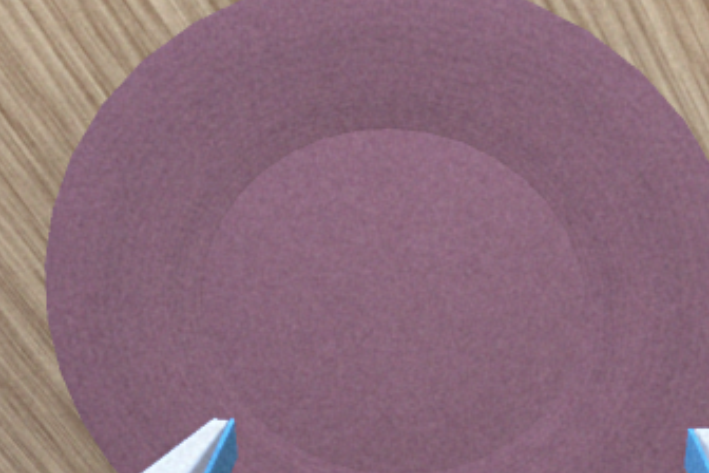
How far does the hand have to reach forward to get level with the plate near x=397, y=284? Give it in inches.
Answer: 4.6in more.
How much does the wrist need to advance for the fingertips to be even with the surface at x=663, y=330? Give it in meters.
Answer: About 0.109m, forward only.
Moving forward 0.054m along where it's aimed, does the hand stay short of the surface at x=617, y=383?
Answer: Yes
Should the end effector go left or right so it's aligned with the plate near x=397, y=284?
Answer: The plate near x=397, y=284? left.
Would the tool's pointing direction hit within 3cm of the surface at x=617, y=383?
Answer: No
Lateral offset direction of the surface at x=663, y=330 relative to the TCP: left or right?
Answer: Should be right.
